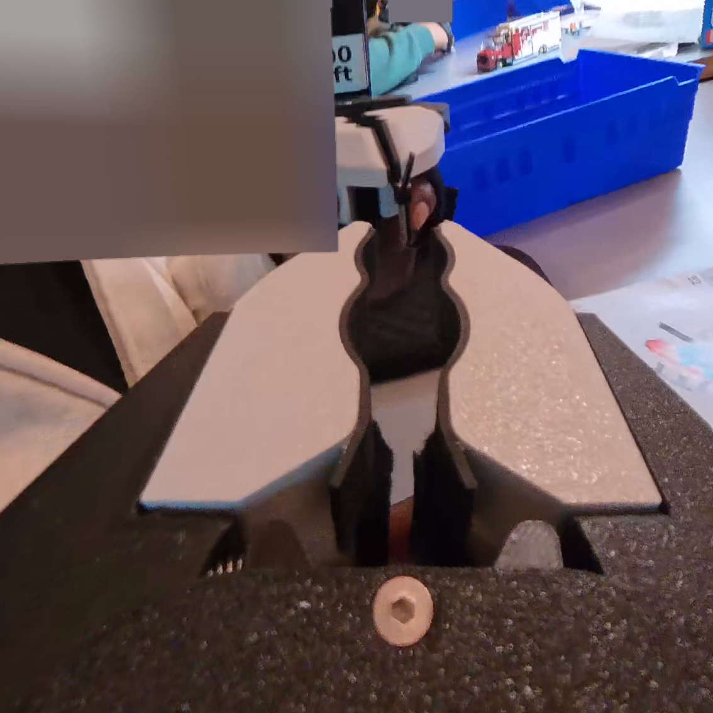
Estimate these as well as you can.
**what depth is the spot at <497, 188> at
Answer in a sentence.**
The camera sees the spot at <497, 188> at a depth of 441 millimeters.

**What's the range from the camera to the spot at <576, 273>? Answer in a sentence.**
The z-distance from the camera to the spot at <576, 273> is 391 millimeters.

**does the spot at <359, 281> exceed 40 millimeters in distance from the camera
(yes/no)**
Yes.

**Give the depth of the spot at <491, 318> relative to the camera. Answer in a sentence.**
The estimated depth of the spot at <491, 318> from the camera is 92 millimeters.

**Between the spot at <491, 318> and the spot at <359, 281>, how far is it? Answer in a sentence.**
Between the spot at <359, 281> and the spot at <491, 318>, the distance is 28 millimeters.

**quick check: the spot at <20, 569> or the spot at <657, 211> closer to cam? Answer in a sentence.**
In this photo, of the spot at <20, 569> and the spot at <657, 211>, the one closer to the camera is the spot at <20, 569>.

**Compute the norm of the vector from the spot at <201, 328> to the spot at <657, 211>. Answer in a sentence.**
distance from the spot at <201, 328> to the spot at <657, 211> is roughly 465 millimeters

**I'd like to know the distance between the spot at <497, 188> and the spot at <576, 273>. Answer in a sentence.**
The direct distance between the spot at <497, 188> and the spot at <576, 273> works out to 114 millimeters.

